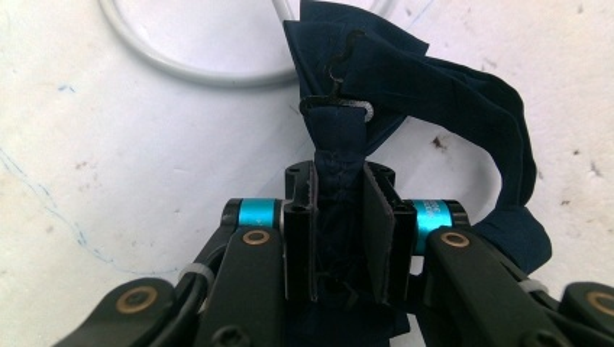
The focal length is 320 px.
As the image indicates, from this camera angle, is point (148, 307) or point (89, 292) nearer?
point (148, 307)

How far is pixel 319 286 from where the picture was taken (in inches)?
3.29

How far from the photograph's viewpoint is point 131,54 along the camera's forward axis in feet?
0.437

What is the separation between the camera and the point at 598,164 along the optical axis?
118 mm

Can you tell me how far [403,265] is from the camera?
73 mm

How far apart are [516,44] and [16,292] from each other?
0.711 ft

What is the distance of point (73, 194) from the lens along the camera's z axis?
0.122m

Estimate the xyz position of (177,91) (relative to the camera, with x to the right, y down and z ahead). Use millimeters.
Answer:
(-53, -34, 129)

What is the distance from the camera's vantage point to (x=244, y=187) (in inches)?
4.73

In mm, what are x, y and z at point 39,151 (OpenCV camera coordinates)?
(-108, -9, 126)

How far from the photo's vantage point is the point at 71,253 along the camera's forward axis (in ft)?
0.384

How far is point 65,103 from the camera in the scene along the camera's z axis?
12.9cm

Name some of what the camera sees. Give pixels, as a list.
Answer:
- dark navy fabric bow tie (406, 109)

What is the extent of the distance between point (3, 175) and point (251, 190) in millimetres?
99

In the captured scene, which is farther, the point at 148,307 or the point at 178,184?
the point at 178,184

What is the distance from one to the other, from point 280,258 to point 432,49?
0.111 m

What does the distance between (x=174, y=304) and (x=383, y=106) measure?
7.1 centimetres
